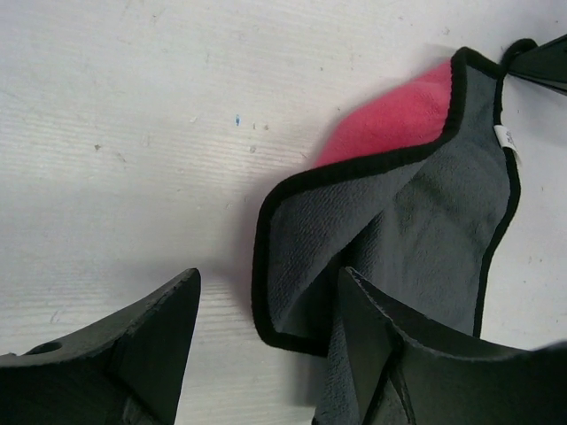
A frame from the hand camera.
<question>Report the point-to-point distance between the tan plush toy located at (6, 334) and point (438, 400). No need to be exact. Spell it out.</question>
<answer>not visible</answer>
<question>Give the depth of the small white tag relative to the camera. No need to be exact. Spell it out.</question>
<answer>twenty-eight centimetres</answer>
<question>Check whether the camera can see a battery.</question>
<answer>no</answer>
